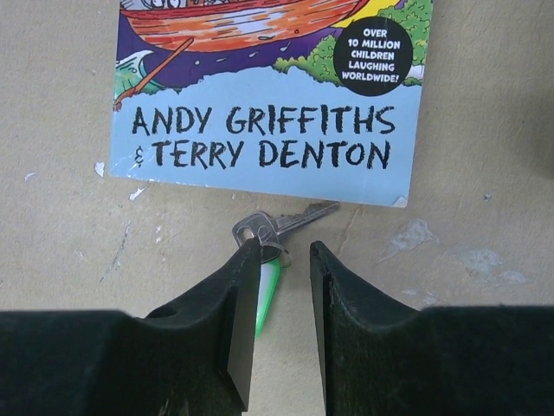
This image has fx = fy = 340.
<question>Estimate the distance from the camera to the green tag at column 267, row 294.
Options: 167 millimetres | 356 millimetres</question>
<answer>167 millimetres</answer>
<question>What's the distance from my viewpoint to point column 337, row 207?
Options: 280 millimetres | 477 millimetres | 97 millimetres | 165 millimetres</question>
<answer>165 millimetres</answer>
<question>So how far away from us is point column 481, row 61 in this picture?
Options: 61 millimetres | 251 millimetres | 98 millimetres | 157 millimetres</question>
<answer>157 millimetres</answer>
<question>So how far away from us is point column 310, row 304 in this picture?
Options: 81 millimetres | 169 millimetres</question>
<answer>169 millimetres</answer>
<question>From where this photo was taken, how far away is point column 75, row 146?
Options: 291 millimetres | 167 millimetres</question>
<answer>167 millimetres</answer>
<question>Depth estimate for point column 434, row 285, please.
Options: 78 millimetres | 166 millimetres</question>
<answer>166 millimetres</answer>
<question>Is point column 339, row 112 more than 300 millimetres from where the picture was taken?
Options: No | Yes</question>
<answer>No</answer>
